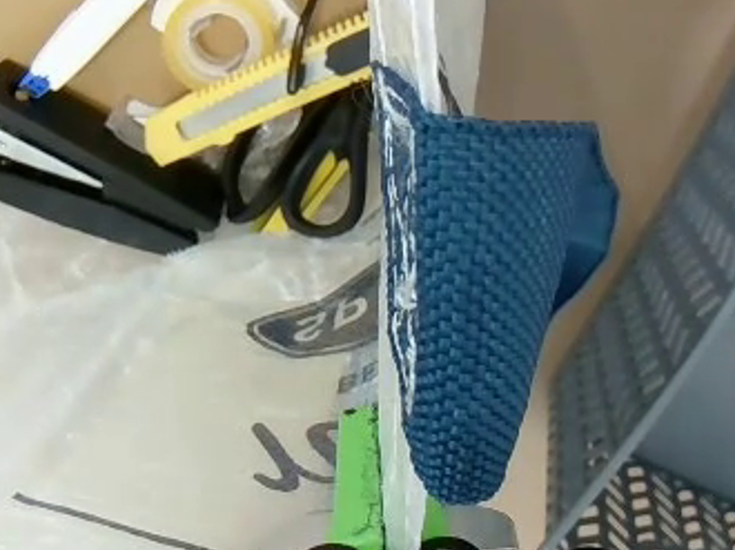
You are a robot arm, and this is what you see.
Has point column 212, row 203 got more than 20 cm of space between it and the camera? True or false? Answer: true
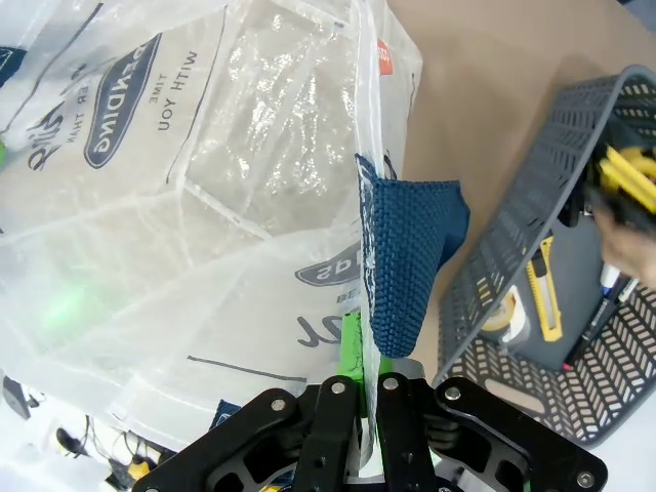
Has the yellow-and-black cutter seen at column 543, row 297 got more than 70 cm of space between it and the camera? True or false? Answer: false
